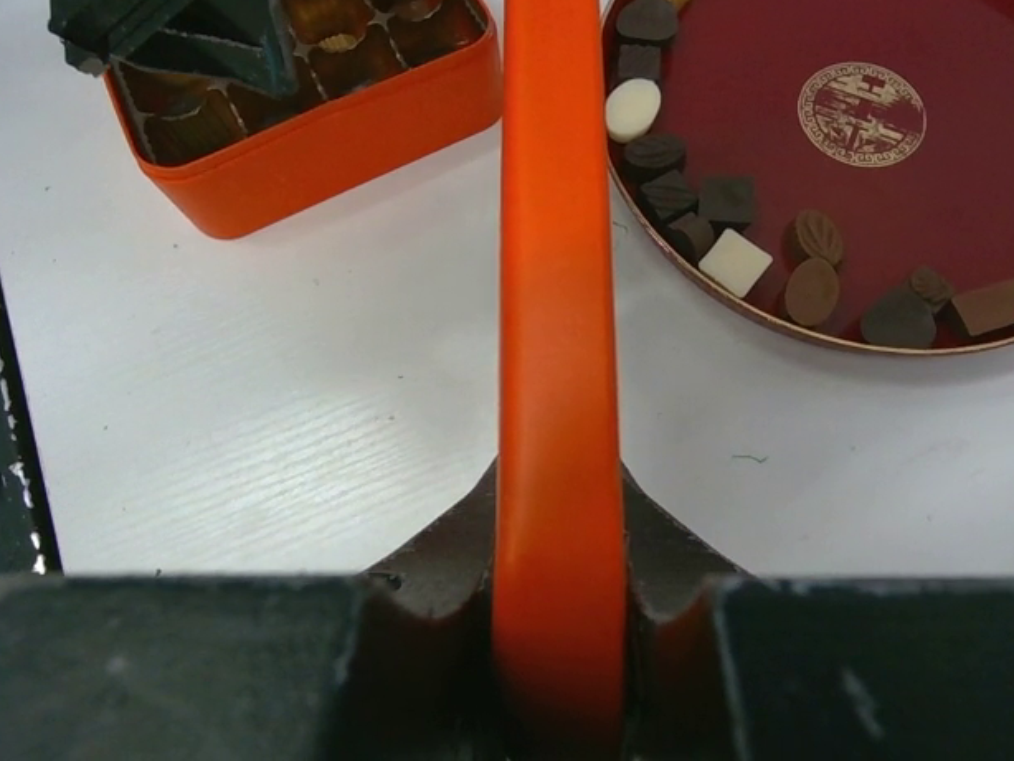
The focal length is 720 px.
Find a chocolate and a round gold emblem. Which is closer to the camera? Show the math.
Chocolate: pixel (897, 322), depth ≈ 33.2 cm
Round gold emblem: pixel (859, 104), depth ≈ 39.3 cm
Compare the depths: 33.2 < 39.3
Answer: chocolate
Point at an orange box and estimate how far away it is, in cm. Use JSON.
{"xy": [426, 108], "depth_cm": 35.8}
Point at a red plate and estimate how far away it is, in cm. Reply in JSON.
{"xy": [1004, 182], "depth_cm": 37.6}
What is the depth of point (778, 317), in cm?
34.5
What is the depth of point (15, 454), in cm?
33.8
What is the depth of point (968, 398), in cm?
34.1
